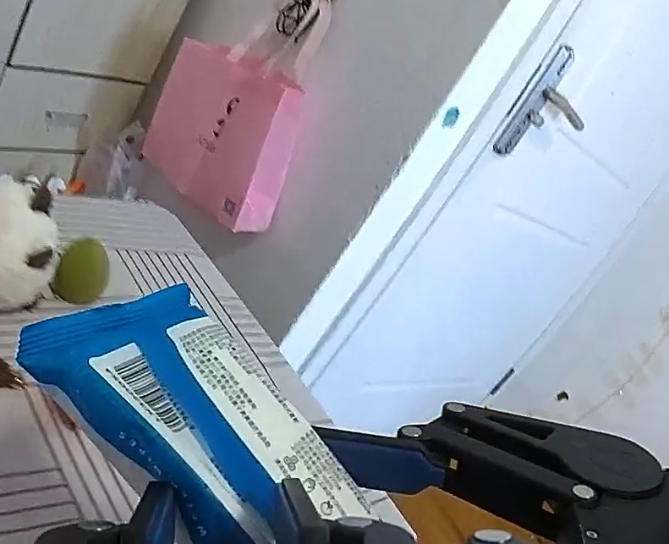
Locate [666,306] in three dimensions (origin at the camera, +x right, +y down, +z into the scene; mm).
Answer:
(902, 65, 1533)

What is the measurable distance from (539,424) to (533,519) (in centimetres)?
4.5

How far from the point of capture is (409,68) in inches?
36.19

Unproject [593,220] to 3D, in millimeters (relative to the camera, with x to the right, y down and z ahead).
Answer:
(620, -134, 1417)

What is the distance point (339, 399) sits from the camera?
51.71 inches

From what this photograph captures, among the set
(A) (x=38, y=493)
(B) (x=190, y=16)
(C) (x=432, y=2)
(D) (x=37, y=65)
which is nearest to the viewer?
(A) (x=38, y=493)

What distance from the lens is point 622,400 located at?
1.601 m

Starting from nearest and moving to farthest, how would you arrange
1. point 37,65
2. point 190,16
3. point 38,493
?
point 38,493, point 37,65, point 190,16

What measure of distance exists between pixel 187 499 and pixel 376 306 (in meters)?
0.997

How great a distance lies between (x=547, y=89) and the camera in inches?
38.00

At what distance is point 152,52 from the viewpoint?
1.259 meters

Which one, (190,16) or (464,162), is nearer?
(464,162)

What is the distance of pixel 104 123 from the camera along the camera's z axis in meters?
1.296

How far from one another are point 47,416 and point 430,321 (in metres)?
1.032

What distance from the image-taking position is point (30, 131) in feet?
3.860

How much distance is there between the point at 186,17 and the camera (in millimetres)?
1251

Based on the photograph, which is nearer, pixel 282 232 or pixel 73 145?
pixel 282 232

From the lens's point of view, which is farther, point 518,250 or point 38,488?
point 518,250

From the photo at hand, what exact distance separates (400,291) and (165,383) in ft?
3.262

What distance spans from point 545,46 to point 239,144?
0.523 meters

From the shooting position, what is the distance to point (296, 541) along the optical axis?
11.2 centimetres

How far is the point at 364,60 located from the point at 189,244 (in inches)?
21.30

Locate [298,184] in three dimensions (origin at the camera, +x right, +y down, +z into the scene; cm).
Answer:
(-5.8, -14.7, 104.6)
